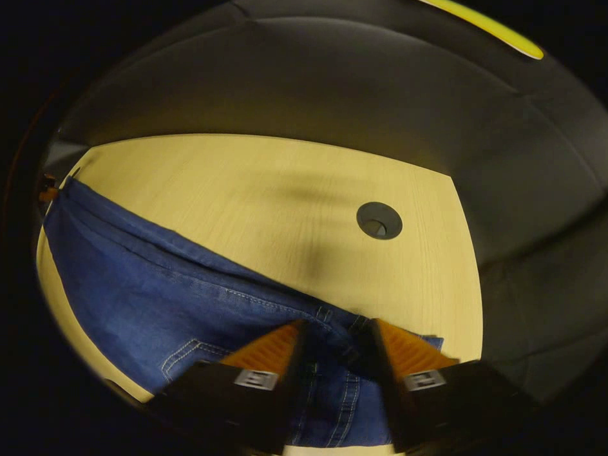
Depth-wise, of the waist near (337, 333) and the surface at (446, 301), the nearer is the waist near (337, 333).
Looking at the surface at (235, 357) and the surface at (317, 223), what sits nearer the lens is the surface at (235, 357).
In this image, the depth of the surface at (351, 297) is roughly 7 inches.
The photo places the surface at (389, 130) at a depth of 10 inches.
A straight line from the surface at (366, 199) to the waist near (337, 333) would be 7 inches long.
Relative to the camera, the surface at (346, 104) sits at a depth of 9 inches.
